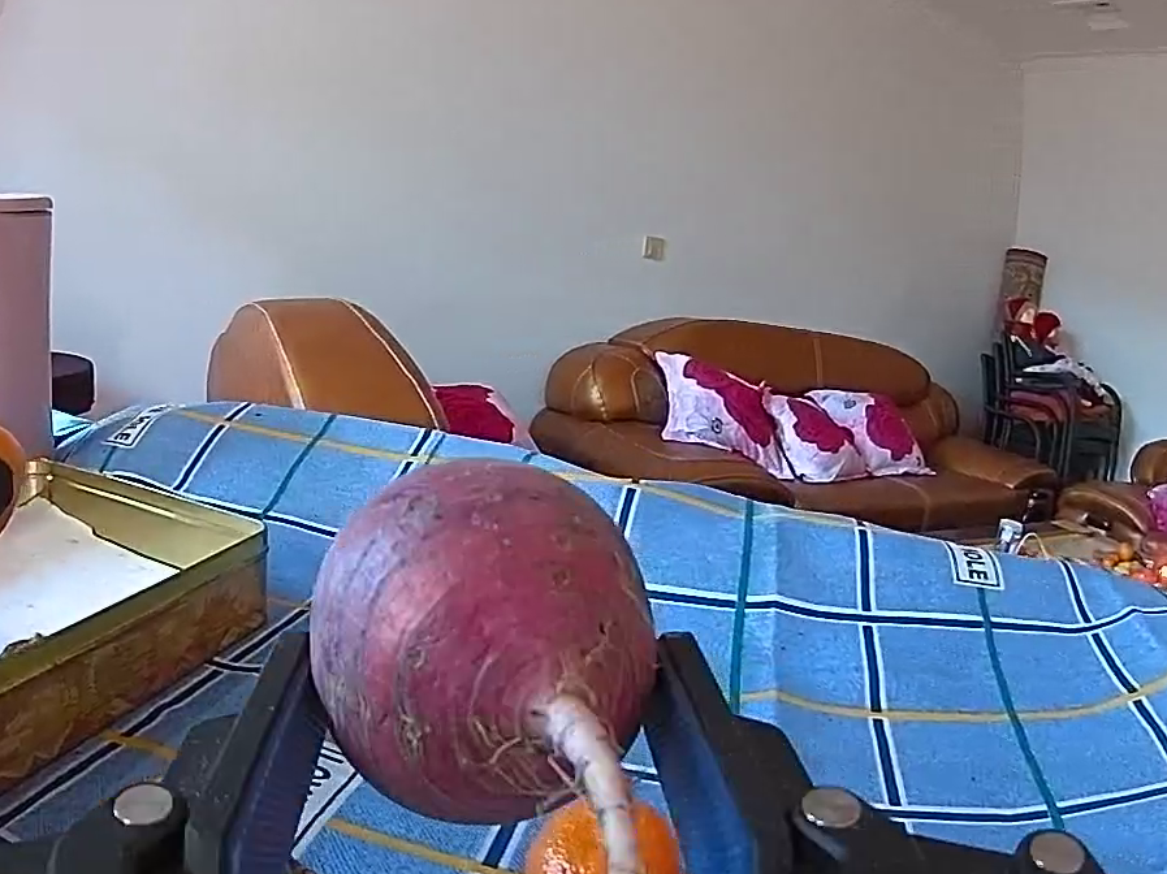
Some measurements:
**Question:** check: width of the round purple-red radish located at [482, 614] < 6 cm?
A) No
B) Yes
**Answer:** B

